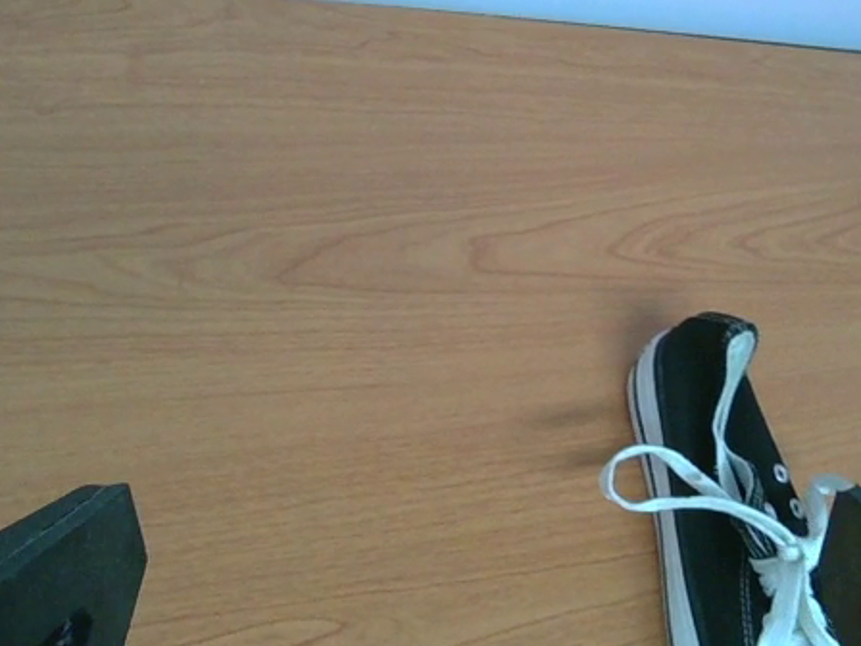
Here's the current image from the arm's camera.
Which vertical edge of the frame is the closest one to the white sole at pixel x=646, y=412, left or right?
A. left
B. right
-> B
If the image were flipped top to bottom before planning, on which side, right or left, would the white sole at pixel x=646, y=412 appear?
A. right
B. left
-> A
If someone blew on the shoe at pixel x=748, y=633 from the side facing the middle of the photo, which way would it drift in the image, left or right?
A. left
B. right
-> B
